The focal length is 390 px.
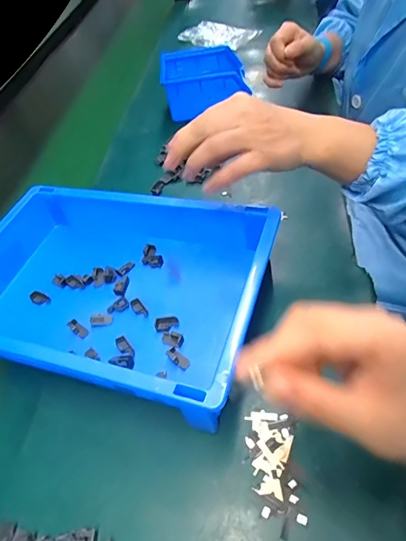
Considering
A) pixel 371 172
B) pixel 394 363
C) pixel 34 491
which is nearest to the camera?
pixel 394 363

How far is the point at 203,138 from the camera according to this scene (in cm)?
32.9

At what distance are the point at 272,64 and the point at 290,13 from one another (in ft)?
1.90

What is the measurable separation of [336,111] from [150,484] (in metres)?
0.64

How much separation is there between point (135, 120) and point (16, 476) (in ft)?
1.73

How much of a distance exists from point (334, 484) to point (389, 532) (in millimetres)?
42

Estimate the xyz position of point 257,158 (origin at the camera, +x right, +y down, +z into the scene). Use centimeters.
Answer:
(4.6, -9.4, 32.8)

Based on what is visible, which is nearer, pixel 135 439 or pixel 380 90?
pixel 135 439

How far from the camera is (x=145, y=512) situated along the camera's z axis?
29.0 cm

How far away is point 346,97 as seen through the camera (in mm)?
657

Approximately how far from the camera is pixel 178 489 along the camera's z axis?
297mm

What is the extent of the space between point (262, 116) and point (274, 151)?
0.03 meters

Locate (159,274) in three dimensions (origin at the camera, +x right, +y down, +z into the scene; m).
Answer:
(-0.048, 0.004, 0.432)

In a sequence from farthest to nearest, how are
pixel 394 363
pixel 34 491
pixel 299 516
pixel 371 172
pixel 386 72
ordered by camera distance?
1. pixel 386 72
2. pixel 371 172
3. pixel 34 491
4. pixel 299 516
5. pixel 394 363

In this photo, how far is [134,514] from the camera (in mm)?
289

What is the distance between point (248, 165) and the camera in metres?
0.33

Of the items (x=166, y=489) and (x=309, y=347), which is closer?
(x=309, y=347)

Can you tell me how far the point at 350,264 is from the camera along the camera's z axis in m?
0.41

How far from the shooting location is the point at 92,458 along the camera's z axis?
0.32 m

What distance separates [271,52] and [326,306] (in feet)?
1.53

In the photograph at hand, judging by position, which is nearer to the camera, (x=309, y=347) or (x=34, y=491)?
(x=309, y=347)

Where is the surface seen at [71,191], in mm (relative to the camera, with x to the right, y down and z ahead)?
(-153, -93, 458)

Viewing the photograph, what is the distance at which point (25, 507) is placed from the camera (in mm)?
302
